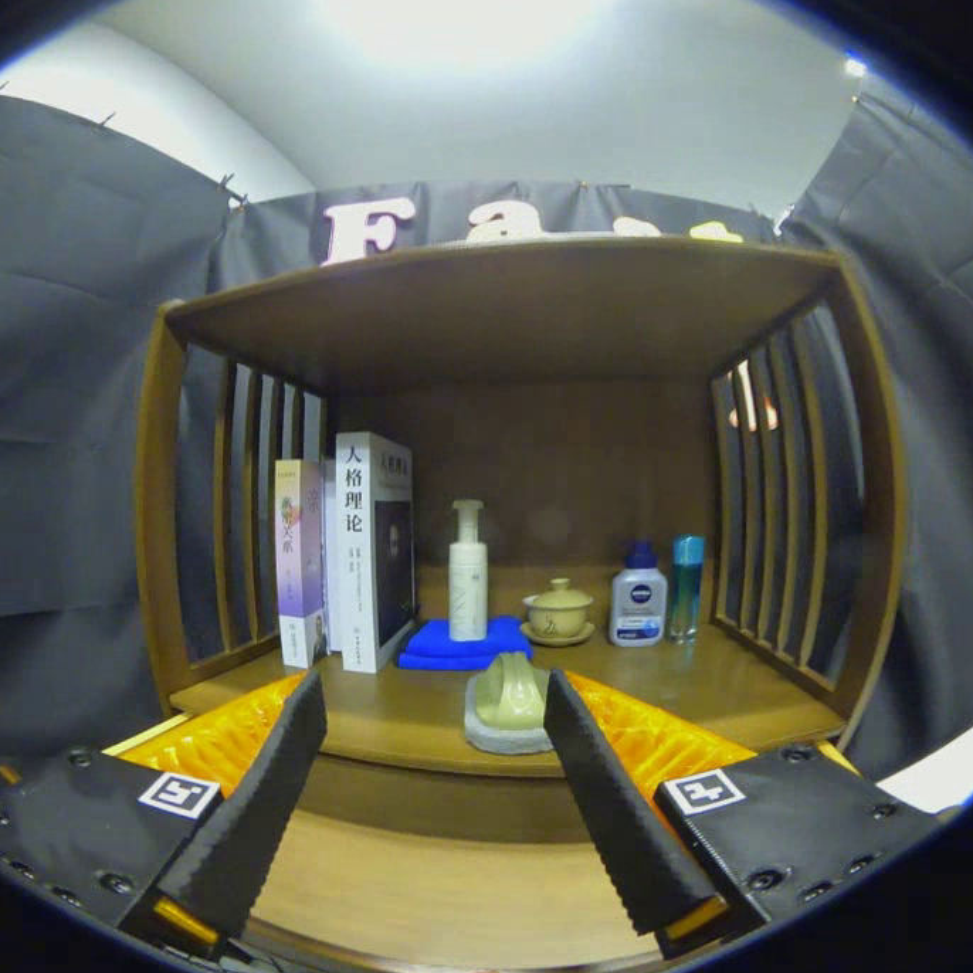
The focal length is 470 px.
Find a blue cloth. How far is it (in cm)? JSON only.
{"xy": [434, 651], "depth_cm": 44.0}
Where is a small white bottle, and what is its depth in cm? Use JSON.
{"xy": [636, 613], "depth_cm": 46.5}
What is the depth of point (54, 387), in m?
0.65
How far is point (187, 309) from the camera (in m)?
0.33
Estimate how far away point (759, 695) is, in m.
0.29
